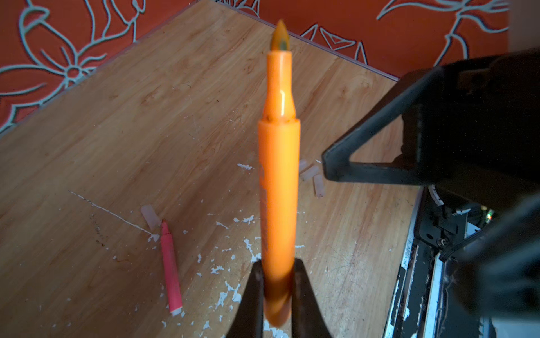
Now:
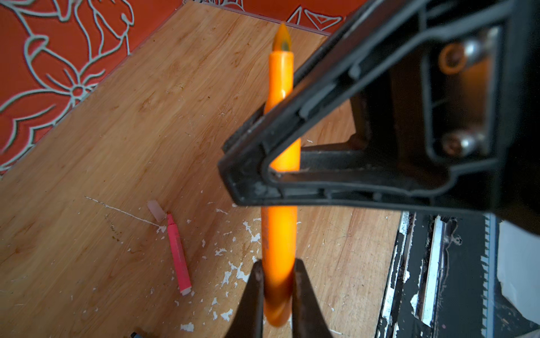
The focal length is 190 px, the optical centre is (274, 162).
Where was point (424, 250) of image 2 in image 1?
[424, 287]
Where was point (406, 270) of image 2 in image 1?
[406, 307]
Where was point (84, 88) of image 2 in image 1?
[81, 70]
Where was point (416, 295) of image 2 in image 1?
[415, 334]
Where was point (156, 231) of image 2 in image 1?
[148, 239]
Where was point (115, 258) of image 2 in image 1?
[98, 265]
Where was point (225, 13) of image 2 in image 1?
[240, 17]
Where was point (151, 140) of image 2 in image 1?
[151, 137]
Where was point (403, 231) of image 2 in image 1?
[405, 266]
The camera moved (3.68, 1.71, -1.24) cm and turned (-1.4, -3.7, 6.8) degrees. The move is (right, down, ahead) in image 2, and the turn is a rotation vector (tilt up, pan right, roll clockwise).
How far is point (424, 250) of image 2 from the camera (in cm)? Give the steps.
Same point in image 1: (424, 287)
Lens distortion: small, but non-square pixels can throw off triangulation
Estimated depth ~ 28.6 cm
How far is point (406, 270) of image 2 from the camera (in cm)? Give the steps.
Same point in image 1: (406, 307)
Lens distortion: small, but non-square pixels can throw off triangulation
Estimated depth ~ 27.7 cm
